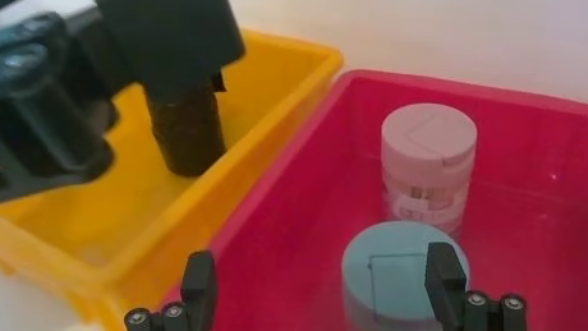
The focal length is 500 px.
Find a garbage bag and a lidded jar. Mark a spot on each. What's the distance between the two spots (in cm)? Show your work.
Garbage bag: at (184, 123), depth ≈ 34.5 cm
Lidded jar: at (404, 277), depth ≈ 19.2 cm
Difference in the image plane ≈ 13.9 cm
Depth difference = 34.5 − 19.2 = 15.3 cm
Straight-line distance = √(difference in the image plane² + depth difference²) = √(13.9² + 15.3²) = 20.7 cm
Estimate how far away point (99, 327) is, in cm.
28.5
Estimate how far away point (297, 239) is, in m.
0.308
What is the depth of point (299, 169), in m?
0.291
